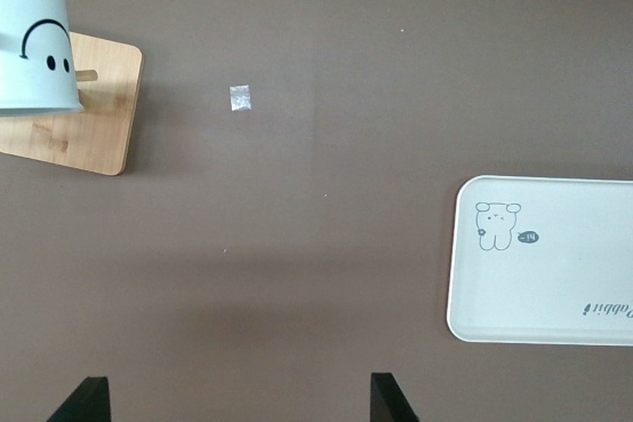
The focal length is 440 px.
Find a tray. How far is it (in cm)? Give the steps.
Position in the image: (543, 264)
Endpoints: (539, 342), (543, 178)
Apparent span = √((543 - 539)² + (342 - 178)²) = 164 px
True span ≈ 21.8 cm
Depth = focal length · true span / apparent span = 440 · 21.8 / 164 = 58.5 cm
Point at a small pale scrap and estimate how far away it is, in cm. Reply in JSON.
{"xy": [238, 93], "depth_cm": 55.0}
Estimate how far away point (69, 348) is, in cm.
58.4
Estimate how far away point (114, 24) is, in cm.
53.9
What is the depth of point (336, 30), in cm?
54.3
